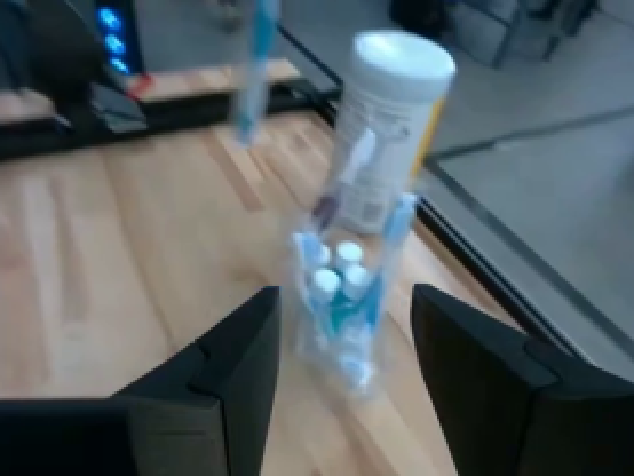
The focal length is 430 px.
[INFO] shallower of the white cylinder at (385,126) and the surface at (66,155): The white cylinder at (385,126)
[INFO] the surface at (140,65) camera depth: 2.18 metres
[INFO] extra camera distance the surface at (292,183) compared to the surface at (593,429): 0.55 metres
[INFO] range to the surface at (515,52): 3.40 metres
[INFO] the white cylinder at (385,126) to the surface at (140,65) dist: 2.14 metres
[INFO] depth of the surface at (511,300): 0.48 metres
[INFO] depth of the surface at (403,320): 0.47 metres
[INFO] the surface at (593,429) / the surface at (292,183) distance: 0.56 metres
